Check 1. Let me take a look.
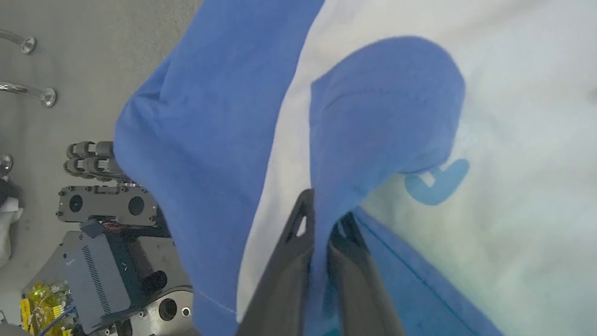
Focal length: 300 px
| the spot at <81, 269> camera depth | 40.7 cm |
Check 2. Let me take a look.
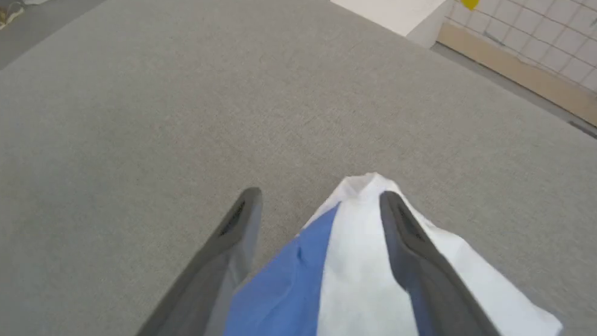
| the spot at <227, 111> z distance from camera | 30.3 cm |
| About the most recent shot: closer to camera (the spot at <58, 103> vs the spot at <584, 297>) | The spot at <584, 297> |
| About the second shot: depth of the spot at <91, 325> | 22.7 cm |
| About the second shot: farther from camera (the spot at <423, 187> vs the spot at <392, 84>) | The spot at <392, 84> |
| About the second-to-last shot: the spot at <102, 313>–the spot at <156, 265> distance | 8.4 cm |
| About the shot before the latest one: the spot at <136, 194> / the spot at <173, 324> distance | 17.6 cm |
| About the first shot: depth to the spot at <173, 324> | 38.1 cm |
